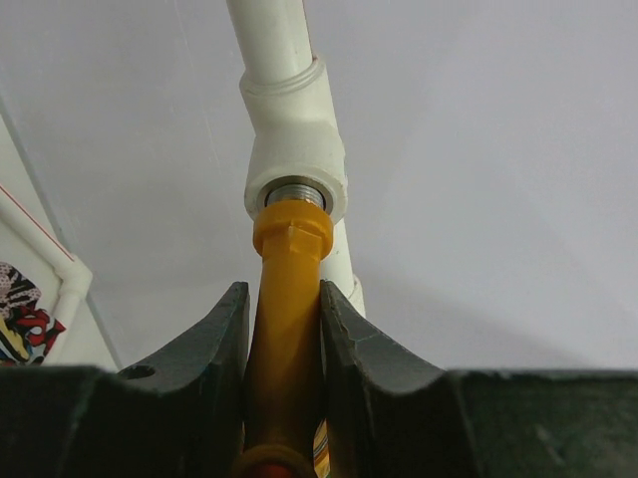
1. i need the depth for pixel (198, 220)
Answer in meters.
0.58
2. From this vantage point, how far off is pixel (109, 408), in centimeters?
4
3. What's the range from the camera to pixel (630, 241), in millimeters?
576
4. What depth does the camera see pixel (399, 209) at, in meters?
0.56
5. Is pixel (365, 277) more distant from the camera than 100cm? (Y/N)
N
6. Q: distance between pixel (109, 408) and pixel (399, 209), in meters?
0.54
